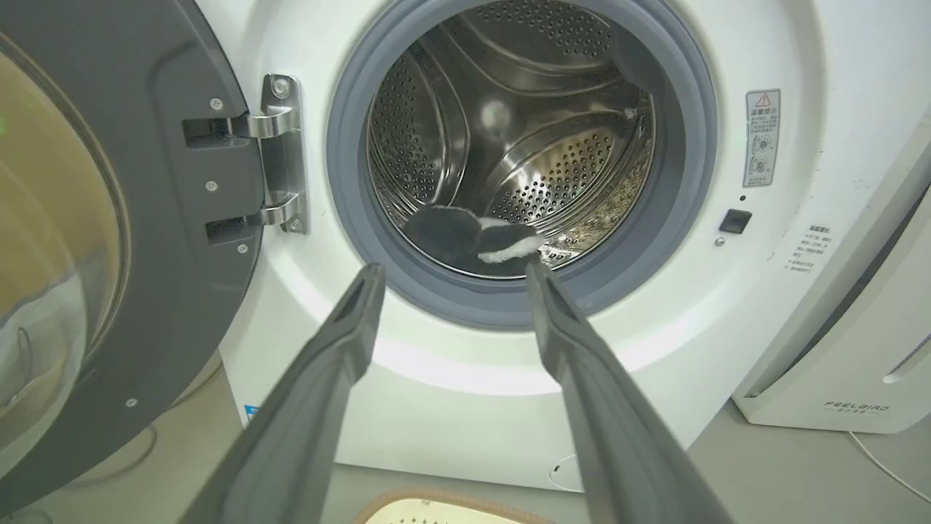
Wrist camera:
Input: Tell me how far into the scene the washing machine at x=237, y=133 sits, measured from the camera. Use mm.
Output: 268 mm.
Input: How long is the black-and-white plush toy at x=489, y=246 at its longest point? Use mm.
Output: 180 mm.
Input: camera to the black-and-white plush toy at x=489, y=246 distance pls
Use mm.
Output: 483 mm.
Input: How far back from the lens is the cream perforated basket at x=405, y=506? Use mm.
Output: 392 mm.
